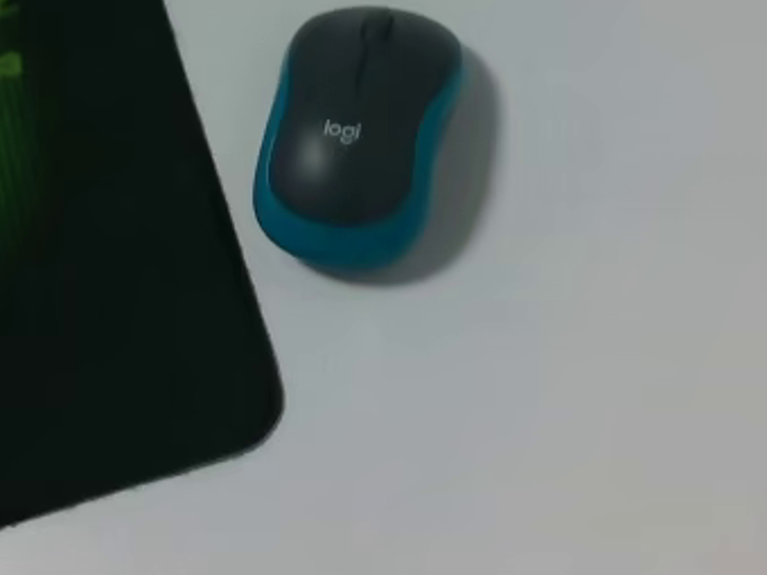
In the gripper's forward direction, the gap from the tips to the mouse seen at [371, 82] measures 28.3 cm.
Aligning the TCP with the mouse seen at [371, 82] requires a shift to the right.
